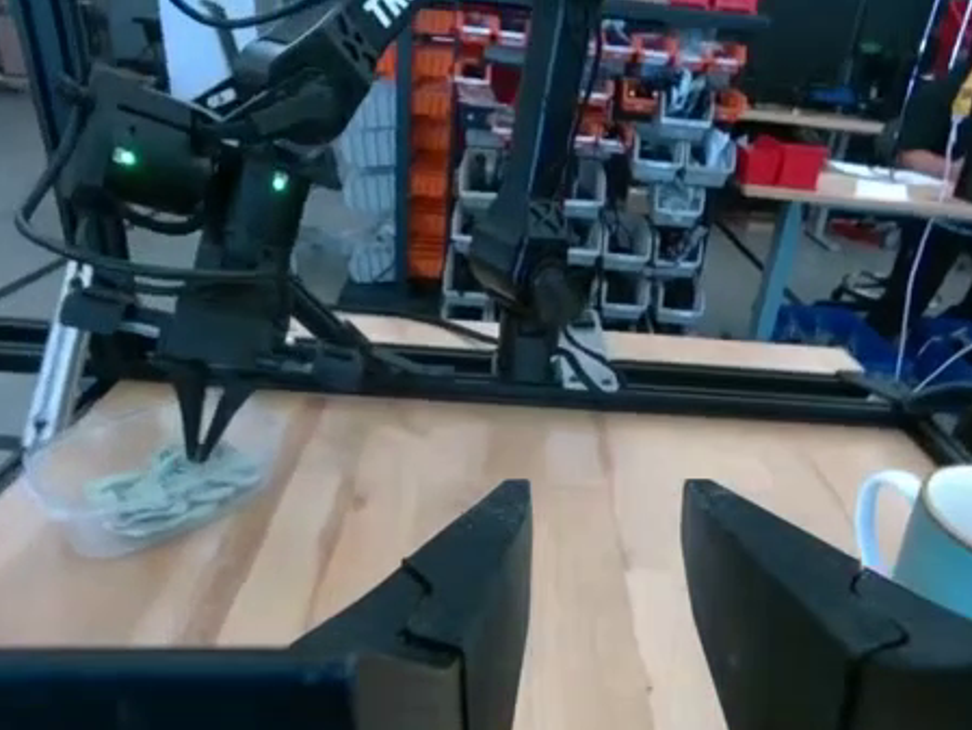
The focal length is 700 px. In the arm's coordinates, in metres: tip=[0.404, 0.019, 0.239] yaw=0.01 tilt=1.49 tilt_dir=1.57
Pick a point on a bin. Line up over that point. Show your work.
Bin: pixel (143, 492)
Where the gripper would land: below the image
Offset right in the image: about -0.250 m
Offset up in the image: about 0.284 m
Image right, in the arm's axes = (cos(yaw), sin(yaw)) = (cos(0.01), sin(0.01)) = (1.000, 0.010)
Image up, in the arm's axes = (-sin(yaw), cos(yaw)) = (-0.010, 1.000)
Move = offset right * image right + offset up * image up = -0.250 * (1.000, 0.010) + 0.284 * (-0.010, 1.000) = (-0.253, 0.281) m
Goal = tip + move = (0.404, 0.019) + (-0.253, 0.281) = (0.151, 0.300) m
Length of the move = sqrt((-0.253)^2 + 0.281^2) = 0.378 m
Already lined up (within 0.02 m)? 0.378 >= 0.02, so no
